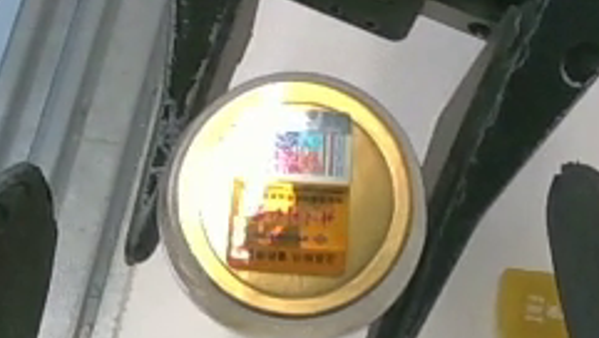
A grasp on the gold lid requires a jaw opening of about 4 cm.
